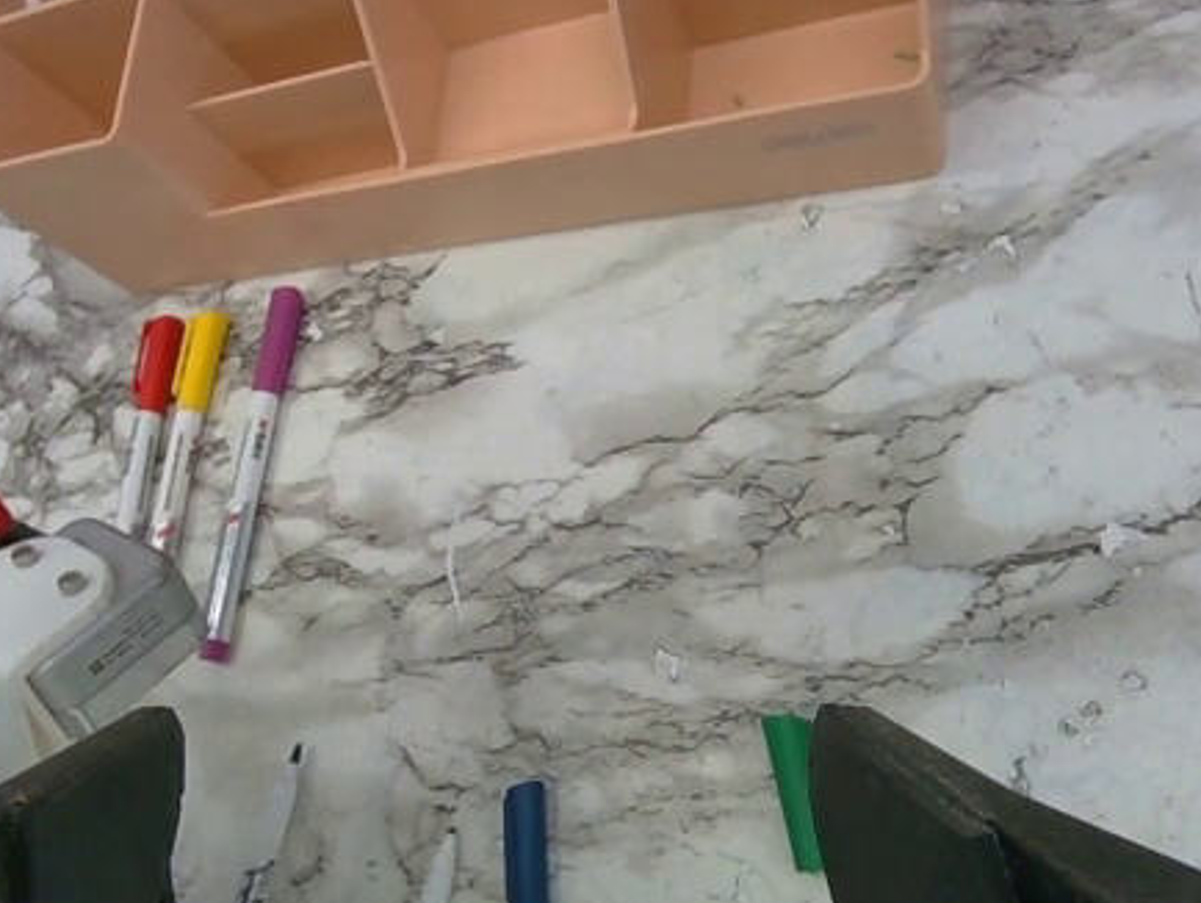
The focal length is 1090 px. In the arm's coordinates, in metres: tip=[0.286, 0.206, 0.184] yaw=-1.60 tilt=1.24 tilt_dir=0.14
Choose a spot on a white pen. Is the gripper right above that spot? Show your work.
White pen: at (253, 893)
Going straight down, the gripper lands at: (791, 834)
Gap right in the image ~ -0.180 m
Gap up in the image ~ -0.009 m
Image right, in the arm's axes = (cos(yaw), sin(yaw)) = (cos(-1.60), sin(-1.60)) = (-0.029, -1.000)
Image up, in the arm's axes = (-sin(yaw), cos(yaw)) = (1.000, -0.029)
Move = gap right * image right + gap up * image up = -0.180 * (-0.029, -1.000) + (-0.009) * (1.000, -0.029) = (-0.004, 0.180) m
New position = tip + move = (0.286, 0.206) + (-0.004, 0.180) = (0.282, 0.386) m
Distance to move = sqrt((-0.004)**2 + 0.180**2) = 0.180 m
Lined up (within 0.02 m)? 0.180 >= 0.02, so no
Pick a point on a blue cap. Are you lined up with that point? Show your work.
Blue cap: at (524, 804)
Going straight down, the gripper lands at: (791, 834)
Gap right in the image ~ -0.074 m
Gap up in the image ~ 0.012 m
Image right, in the arm's axes = (cos(yaw), sin(yaw)) = (cos(-1.60), sin(-1.60)) = (-0.029, -1.000)
Image up, in the arm's axes = (-sin(yaw), cos(yaw)) = (1.000, -0.029)
Move = gap right * image right + gap up * image up = -0.074 * (-0.029, -1.000) + 0.012 * (1.000, -0.029) = (0.014, 0.074) m
New position = tip + move = (0.286, 0.206) + (0.014, 0.074) = (0.300, 0.280) m
Distance to move = sqrt(0.014**2 + 0.074**2) = 0.075 m
Lined up (within 0.02 m)? 0.075 >= 0.02, so no
